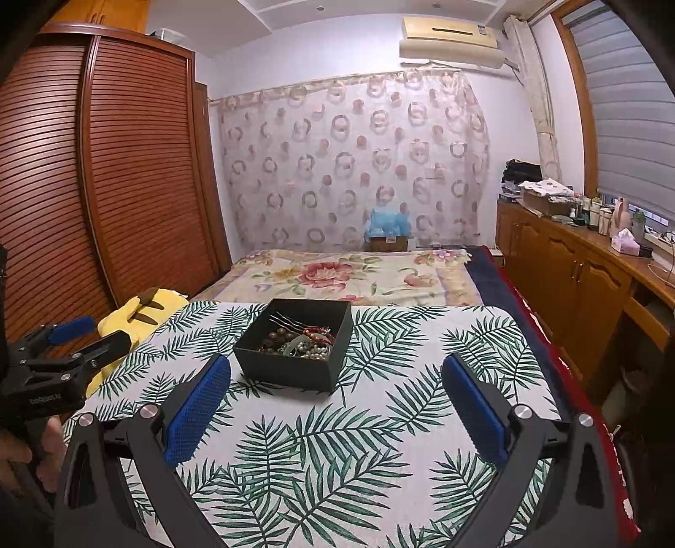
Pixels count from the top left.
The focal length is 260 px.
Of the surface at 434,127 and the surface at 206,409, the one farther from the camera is the surface at 434,127.
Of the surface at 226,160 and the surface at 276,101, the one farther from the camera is the surface at 226,160.
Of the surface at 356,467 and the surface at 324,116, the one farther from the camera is the surface at 324,116.
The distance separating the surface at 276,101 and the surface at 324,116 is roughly 1.5 ft.
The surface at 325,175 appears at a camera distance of 6.7 ft.
